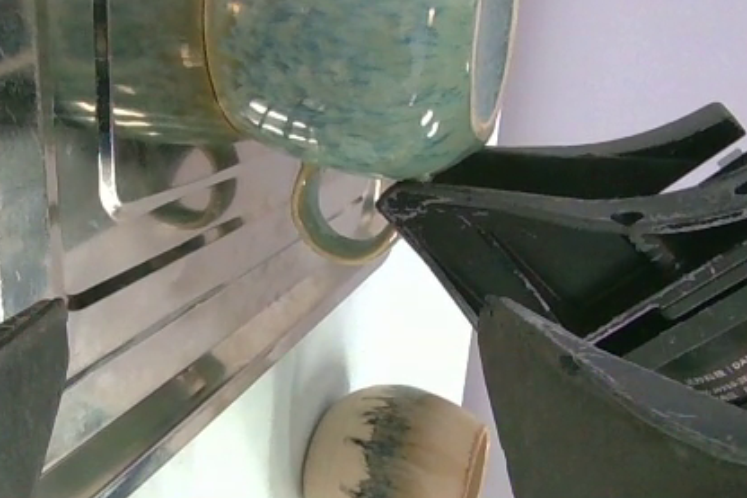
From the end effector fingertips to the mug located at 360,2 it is 9.5cm.
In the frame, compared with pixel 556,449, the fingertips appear higher.
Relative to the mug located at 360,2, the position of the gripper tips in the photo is lower.
